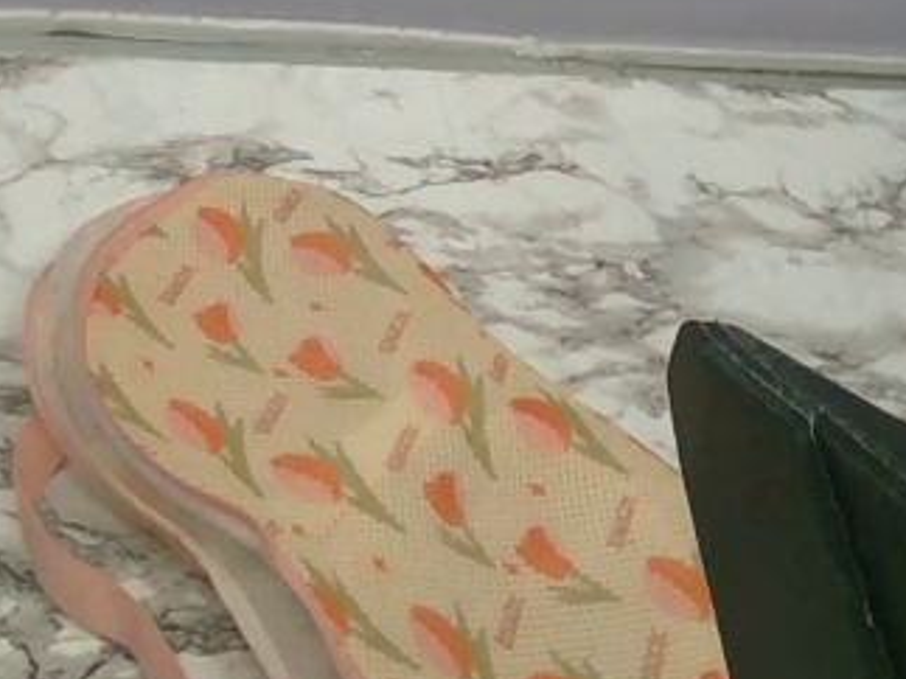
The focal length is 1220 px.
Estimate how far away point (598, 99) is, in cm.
68.6
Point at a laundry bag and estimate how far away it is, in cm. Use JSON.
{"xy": [430, 526], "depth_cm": 45.2}
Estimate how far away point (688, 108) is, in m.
0.694
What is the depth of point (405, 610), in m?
0.422
